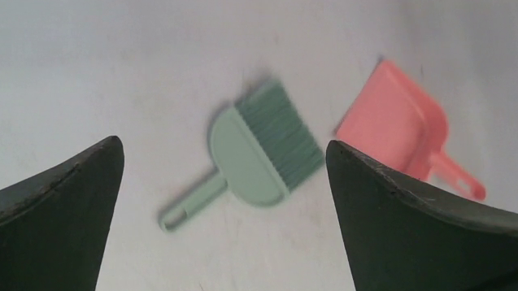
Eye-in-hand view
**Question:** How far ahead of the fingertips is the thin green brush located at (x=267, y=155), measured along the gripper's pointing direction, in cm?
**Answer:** 12.7 cm.

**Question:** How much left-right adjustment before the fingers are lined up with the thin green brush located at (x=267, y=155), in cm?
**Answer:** Right 4.7 cm.

